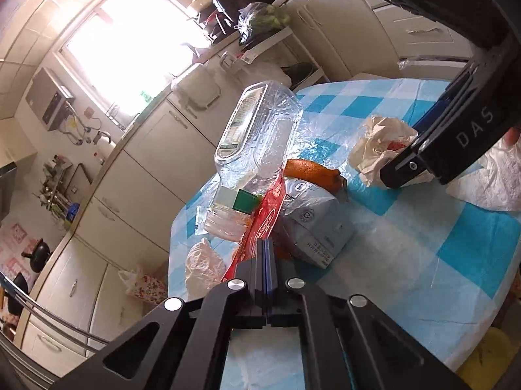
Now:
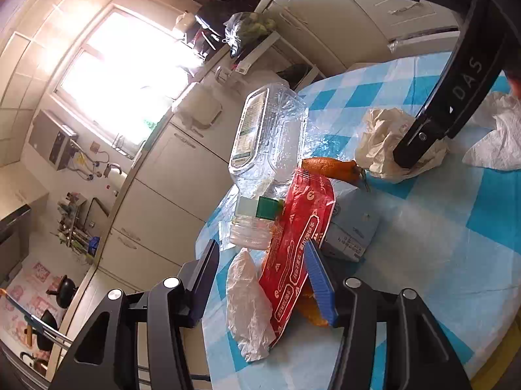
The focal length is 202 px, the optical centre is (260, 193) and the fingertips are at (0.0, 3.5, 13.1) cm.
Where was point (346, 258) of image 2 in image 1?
[314, 263]
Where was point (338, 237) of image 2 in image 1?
[308, 242]
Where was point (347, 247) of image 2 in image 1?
[316, 253]
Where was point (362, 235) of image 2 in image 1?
[332, 243]
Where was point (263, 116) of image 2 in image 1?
[256, 111]
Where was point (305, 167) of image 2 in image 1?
[289, 168]
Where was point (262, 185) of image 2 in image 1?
[244, 178]
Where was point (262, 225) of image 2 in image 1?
[238, 218]
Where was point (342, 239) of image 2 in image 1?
[312, 244]
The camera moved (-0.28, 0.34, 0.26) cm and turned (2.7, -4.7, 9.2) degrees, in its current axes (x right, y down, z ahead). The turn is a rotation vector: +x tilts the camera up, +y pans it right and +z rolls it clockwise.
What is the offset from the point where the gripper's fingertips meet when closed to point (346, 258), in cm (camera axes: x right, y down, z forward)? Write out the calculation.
Same point in image 1: (314, 263)
Lens distortion: too large to triangulate
Estimated depth ≈ 12.3 cm
Right of the camera ≈ 5.9 cm
Down from the camera ≈ 4.5 cm
From the fingertips = (right, down, depth) - fingertips = (5.9, 4.5, 12.3) - (0.0, 3.5, 13.1) = (5.9, 1.0, -0.8) cm
If I closed now, would that point be between the fingertips? no
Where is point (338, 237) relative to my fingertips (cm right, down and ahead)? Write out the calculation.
Same point in image 1: (308, 242)
Lens distortion: small
With the camera's turn undone = (308, 242) rotated by (-2.7, 4.7, -9.2) degrees = (335, 244)
Parallax in y = 244 - 237 = 7 px, too small to triangulate
Estimated depth ≈ 11.7 cm
Right of the camera ≈ 4.9 cm
Down from the camera ≈ 2.8 cm
From the fingertips = (right, down, depth) - fingertips = (4.9, 2.8, 11.7) - (0.0, 3.5, 13.1) = (4.9, -0.7, -1.4) cm
If I closed now, would that point be between the fingertips? maybe
